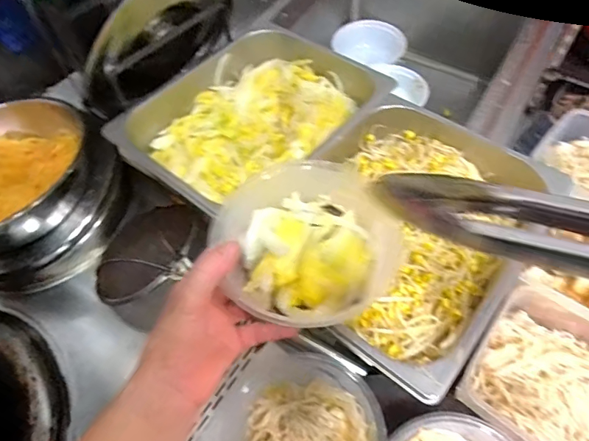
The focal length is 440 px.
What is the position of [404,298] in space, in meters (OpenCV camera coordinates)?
(0.116, 0.083, 0.462)

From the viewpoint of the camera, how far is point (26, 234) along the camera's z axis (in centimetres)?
59.5

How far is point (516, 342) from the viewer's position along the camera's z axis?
1.609ft

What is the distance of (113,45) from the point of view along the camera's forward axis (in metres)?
0.522

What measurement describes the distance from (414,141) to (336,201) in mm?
246

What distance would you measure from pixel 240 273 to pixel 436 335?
208 millimetres

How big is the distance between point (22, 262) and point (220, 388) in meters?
0.378

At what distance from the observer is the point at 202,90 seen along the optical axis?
65.8 cm

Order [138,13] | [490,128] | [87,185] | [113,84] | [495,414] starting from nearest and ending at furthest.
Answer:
1. [495,414]
2. [138,13]
3. [113,84]
4. [87,185]
5. [490,128]

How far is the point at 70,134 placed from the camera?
2.171 feet

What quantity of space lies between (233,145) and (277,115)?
9.5 centimetres

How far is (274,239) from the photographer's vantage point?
0.358 meters

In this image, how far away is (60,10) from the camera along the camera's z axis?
52.2 cm

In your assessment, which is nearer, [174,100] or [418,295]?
[418,295]

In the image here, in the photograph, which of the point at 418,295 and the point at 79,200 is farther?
the point at 79,200

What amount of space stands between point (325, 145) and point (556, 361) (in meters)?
0.364

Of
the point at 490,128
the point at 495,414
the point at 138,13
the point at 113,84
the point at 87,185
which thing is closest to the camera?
the point at 495,414

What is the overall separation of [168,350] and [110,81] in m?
0.412

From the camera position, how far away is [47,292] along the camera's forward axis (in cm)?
65.6

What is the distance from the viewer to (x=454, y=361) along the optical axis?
39.4 centimetres

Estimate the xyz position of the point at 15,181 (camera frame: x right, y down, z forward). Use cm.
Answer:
(-41.4, -5.7, 64.7)

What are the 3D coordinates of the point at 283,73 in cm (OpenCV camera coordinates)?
(-1.6, -22.6, 66.9)

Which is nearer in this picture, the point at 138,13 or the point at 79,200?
the point at 138,13
